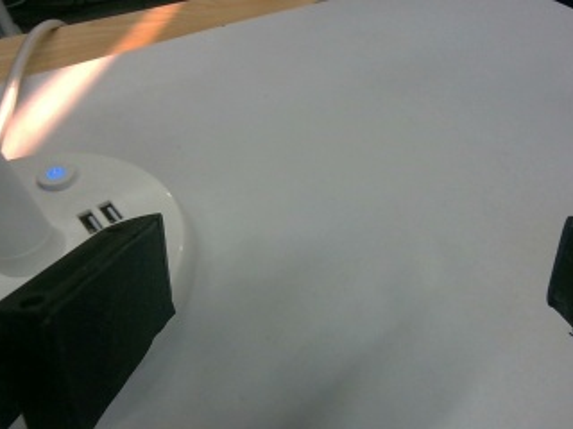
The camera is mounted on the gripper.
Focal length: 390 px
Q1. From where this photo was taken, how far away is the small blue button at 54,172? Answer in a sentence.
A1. It's roughly 0.184 m from the lens.

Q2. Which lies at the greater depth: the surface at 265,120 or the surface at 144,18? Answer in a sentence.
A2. I'd go with the surface at 144,18.

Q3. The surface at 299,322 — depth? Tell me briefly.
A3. Roughly 0.179 m.

